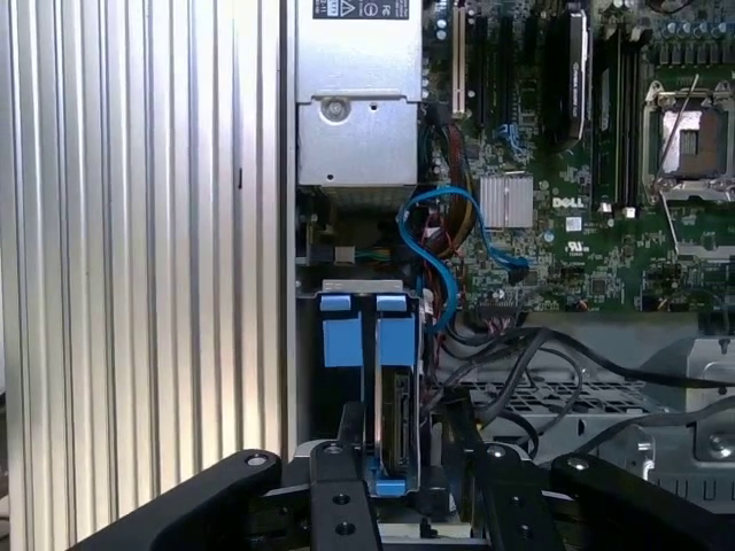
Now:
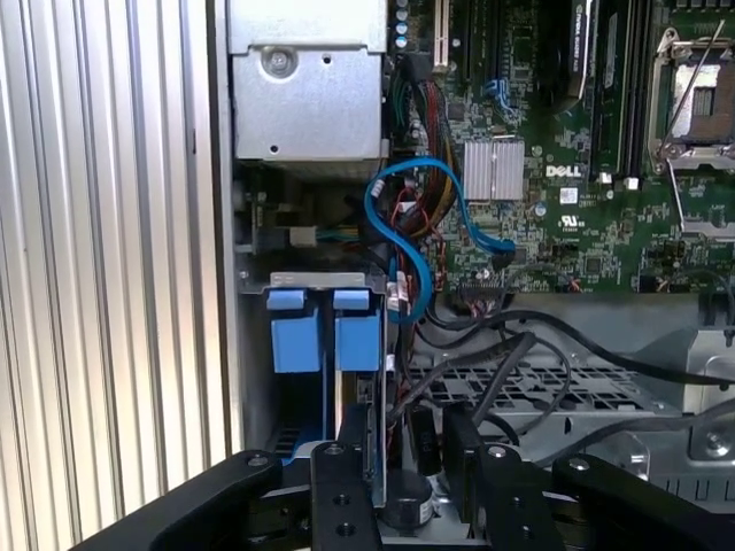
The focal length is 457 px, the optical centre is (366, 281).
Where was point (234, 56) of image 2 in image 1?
[300, 104]
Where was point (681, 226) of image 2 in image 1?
[676, 250]
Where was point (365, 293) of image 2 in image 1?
[403, 297]
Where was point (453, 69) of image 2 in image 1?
[468, 116]
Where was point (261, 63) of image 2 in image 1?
[321, 110]
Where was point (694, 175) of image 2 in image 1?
[685, 205]
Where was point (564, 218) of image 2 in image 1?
[570, 244]
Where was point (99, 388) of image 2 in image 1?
[145, 400]
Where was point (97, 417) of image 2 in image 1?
[142, 427]
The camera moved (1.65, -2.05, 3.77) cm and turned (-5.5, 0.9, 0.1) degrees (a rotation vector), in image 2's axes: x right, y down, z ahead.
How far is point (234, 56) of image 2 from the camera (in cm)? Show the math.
Match in image 1: (300, 104)
Lens distortion: small
With the camera's turn undone = (300, 104) rotated by (5.5, -0.9, -0.1) degrees = (289, 51)
Shift in x = 289 − 234 = 55 px
Pixels from centre = 289 − 366 = -77 px
Depth = (focal length × move right − pixels from centre × move ahead) ÷ shift = (457 × 1.65 − (-77) × 3.77) ÷ 55 = (754.05 − (-290.29)) ÷ 55 = 1044.34 ÷ 55 = 19.0 cm
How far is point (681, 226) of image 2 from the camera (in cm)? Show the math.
Match in image 1: (676, 250)
Lens distortion: small
With the camera's turn undone = (676, 250) rotated by (5.5, -0.9, -0.1) degrees = (669, 206)
Shift in y = 206 − 226 = -20 px
Pixels from centre = 206 − 281 = -75 px
Depth = (focal length × move down − pixels from centre × move ahead) ÷ shift = (457 × (-2.05) − (-75) × 3.77) ÷ (-20) = (-936.85 − (-282.75)) ÷ (-20) = -654.1 ÷ (-20) = 32.7 cm
